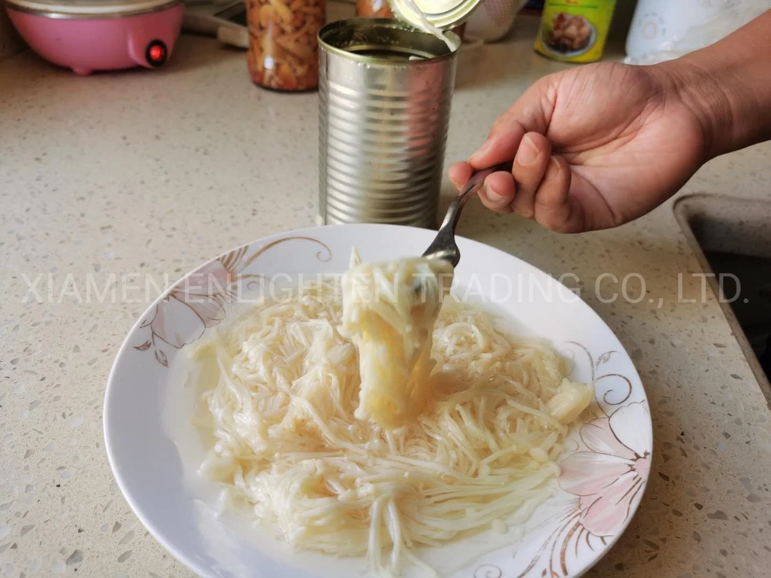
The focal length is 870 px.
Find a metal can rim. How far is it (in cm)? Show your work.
Location: (382, 24)
Edges: (318, 35), (459, 47)
Span in the image = √((459 − 318)² + (47 − 35)²) = 142 px
Actual span ≈ 7.5 cm
Distance from the camera = focal length × actual span / span in the image = 870 × 7.5 / 142 = 46.0 cm
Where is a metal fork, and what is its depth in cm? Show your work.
Location: (453, 217)
Edges: (434, 258), (502, 162)
Span in the image = √((502 − 434)² + (258 − 162)²) = 118 px
Actual span ≈ 5.7 cm
Distance from the camera = focal length × actual span / span in the image = 870 × 5.7 / 118 = 42.0 cm
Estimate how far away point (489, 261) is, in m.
0.46
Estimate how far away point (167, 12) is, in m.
0.63
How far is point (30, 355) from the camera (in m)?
0.41
